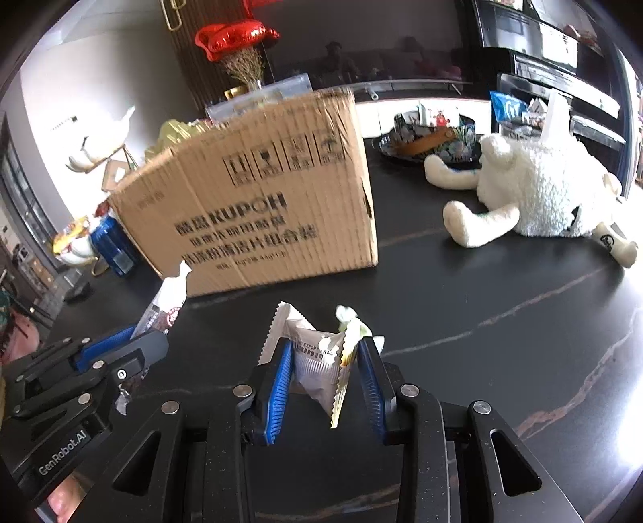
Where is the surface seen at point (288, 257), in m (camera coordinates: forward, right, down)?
(0.214, -0.032, -0.017)

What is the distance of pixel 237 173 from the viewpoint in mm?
154

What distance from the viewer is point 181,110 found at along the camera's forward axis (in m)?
2.288

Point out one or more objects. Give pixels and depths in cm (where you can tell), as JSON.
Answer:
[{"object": "box", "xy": [257, 209], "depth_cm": 17.7}, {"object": "white plush toy", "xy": [535, 201]}, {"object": "white snack packet", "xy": [318, 362], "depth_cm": 10.6}, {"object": "dark table", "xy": [482, 322], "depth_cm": 16.7}]

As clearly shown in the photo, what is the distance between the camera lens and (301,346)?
0.383ft

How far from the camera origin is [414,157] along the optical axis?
33.2 centimetres

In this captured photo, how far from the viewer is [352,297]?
8.43 inches

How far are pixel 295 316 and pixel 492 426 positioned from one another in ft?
0.370

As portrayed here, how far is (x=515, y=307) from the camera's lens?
16.6 cm

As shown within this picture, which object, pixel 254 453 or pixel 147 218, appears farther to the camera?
pixel 147 218

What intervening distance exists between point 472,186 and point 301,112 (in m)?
0.259

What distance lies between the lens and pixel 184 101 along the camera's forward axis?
230.1 centimetres

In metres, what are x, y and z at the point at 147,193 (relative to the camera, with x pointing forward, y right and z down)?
(0.156, -0.145, -0.068)

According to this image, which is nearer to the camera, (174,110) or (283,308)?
(283,308)

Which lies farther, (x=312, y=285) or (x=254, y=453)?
(x=312, y=285)

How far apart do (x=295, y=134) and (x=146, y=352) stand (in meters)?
0.155

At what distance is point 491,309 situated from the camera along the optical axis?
172mm

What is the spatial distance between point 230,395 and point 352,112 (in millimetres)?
161
